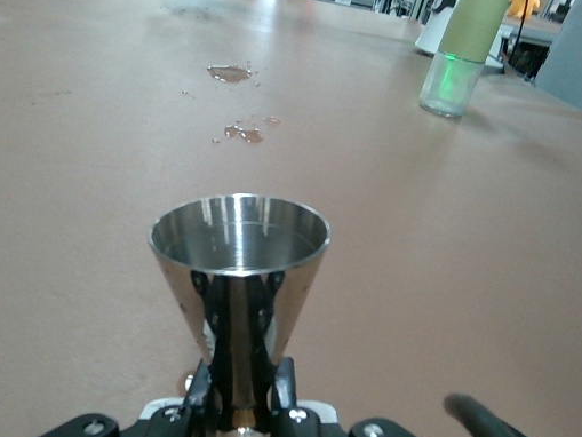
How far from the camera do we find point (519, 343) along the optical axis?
0.286 meters

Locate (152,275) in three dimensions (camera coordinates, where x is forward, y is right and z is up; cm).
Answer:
(26.9, -8.5, -3.5)

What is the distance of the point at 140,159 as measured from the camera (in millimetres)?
387

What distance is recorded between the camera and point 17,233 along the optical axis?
27.4 centimetres

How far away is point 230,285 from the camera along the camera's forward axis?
10.1 centimetres

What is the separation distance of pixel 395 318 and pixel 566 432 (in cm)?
10.5

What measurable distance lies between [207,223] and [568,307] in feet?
1.014

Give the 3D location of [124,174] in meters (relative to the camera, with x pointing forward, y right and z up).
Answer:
(0.361, -0.138, 0.036)

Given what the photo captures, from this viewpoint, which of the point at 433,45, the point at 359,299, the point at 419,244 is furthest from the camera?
the point at 433,45

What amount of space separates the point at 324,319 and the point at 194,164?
7.98 inches

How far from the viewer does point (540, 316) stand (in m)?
0.314

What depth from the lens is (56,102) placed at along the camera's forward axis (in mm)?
451

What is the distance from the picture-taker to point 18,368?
0.197 metres

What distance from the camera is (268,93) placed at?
0.617m

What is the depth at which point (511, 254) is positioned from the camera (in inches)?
14.89

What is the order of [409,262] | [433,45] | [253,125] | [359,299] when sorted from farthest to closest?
[433,45], [253,125], [409,262], [359,299]

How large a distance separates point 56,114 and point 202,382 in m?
0.385

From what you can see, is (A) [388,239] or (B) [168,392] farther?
(A) [388,239]

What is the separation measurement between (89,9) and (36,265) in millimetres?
758

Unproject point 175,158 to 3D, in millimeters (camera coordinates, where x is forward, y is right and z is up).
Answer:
(403, -106, 55)

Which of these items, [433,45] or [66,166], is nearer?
[66,166]

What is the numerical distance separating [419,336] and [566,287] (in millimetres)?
160

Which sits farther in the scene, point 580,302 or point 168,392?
point 580,302
